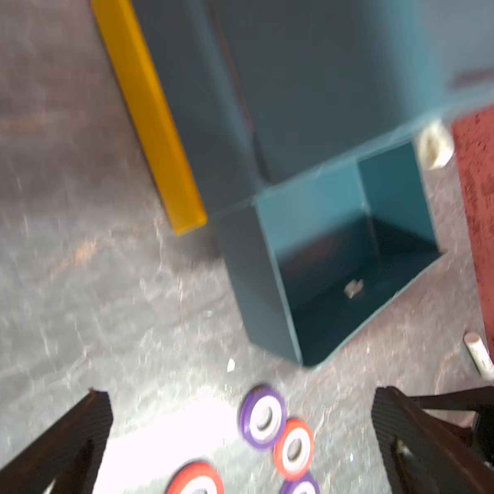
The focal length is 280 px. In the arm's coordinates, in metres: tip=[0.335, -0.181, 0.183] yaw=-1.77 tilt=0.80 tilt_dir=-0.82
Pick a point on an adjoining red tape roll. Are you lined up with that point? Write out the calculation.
Adjoining red tape roll: pixel (197, 477)
Going straight down, the gripper lands at: (140, 335)
Offset right in the picture ≈ 0.055 m
Offset up in the picture ≈ -0.120 m
Picture right, in the arm's axes = (cos(yaw), sin(yaw)) = (cos(-1.77), sin(-1.77)) = (-0.198, -0.980)
Picture up, in the arm's axes = (-sin(yaw), cos(yaw)) = (0.980, -0.198)
Move = offset right × picture right + offset up × picture up = 0.055 × (-0.198, -0.980) + (-0.120) × (0.980, -0.198) = (-0.128, -0.030) m
New position = tip + move = (0.335, -0.181) + (-0.128, -0.030) = (0.207, -0.211) m
Length of the move = √((-0.128)² + (-0.030)²) = 0.131 m
Lined up (within 0.02 m)? 0.131 ≥ 0.02, so no
